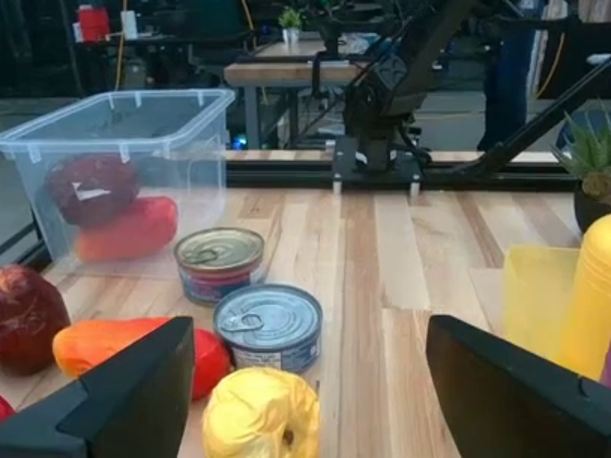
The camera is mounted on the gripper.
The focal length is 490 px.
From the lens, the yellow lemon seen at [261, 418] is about 0.25 m away.
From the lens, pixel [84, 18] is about 3.53 m away.
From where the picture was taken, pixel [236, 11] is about 3.54 m away.
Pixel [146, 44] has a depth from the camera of 3.56 m.
